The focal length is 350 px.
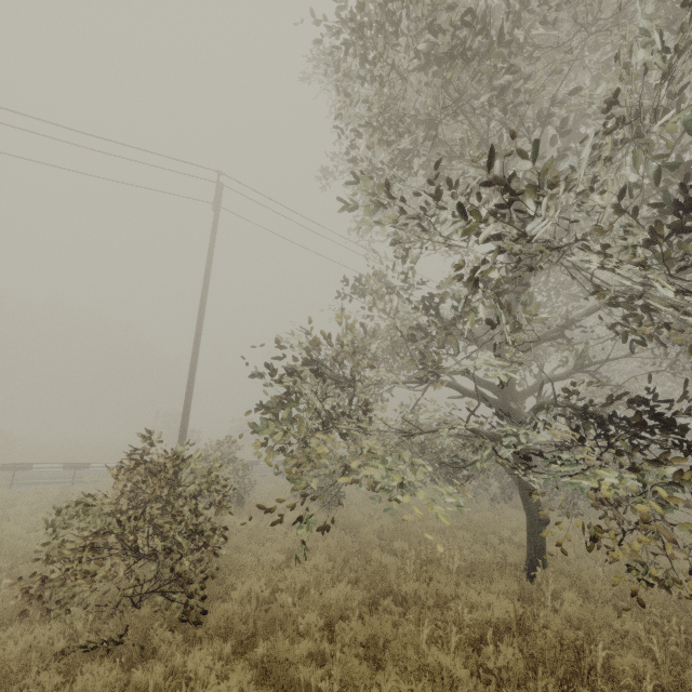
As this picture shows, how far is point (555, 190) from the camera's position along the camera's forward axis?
8.27 ft

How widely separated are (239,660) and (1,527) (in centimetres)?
802

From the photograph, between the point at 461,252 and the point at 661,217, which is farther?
the point at 461,252

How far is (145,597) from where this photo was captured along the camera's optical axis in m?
5.74

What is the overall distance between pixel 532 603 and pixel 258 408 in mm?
6797

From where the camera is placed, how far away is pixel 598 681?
473 centimetres

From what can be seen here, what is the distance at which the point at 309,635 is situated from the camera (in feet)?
17.8

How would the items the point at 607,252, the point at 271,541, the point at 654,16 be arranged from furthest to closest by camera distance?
the point at 271,541
the point at 654,16
the point at 607,252

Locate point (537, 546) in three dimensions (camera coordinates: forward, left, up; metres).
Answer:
(7.80, -4.33, -4.52)

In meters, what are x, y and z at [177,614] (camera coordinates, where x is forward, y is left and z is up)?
(5.13, 2.49, -3.99)

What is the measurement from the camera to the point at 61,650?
14.7 ft

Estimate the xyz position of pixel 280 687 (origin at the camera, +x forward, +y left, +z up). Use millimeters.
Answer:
(4551, 860, -4487)

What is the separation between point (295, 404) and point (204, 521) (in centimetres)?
308

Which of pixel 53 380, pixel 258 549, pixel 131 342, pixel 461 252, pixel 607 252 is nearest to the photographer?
pixel 607 252

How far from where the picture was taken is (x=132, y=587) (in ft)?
17.0

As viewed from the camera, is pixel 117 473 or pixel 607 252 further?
pixel 117 473

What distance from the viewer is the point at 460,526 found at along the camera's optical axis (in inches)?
444

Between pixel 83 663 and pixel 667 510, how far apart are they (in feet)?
24.7

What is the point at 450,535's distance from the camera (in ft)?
35.3

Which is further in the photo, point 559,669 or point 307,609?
point 307,609

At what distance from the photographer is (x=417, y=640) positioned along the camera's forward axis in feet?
16.4
